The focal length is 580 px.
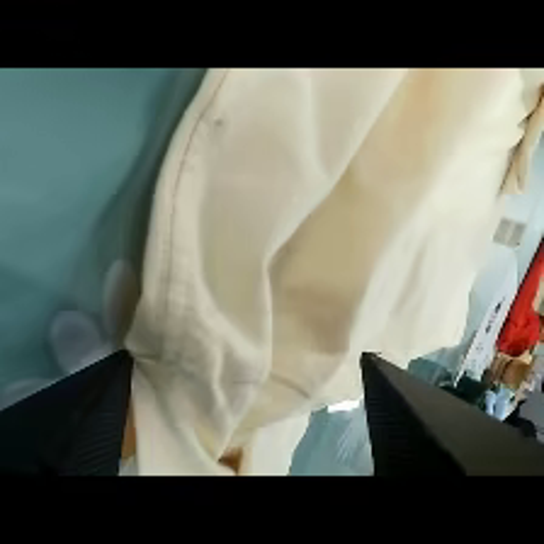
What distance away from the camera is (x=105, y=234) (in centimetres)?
14.7

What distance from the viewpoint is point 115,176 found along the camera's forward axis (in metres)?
0.14

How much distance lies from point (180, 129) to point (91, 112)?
0.096ft

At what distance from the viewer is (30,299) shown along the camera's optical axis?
13.6 centimetres

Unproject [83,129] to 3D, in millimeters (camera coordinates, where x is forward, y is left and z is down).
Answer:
(130, 38, -34)

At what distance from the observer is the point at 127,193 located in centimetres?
14.7

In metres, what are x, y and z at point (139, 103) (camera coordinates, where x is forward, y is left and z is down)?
(0.139, 0.027, -0.043)

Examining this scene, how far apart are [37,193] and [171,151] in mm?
40

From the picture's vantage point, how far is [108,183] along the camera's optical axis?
5.56 inches

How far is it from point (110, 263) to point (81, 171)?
0.03 m

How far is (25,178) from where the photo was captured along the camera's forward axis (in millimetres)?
123

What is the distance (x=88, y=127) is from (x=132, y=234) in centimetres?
3.3

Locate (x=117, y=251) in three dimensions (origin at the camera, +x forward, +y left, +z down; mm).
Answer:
(152, 35, -8)

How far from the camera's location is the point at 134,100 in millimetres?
138

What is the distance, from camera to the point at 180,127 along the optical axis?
0.502ft

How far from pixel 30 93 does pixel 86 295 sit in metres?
0.05

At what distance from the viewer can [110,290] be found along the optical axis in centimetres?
15.5
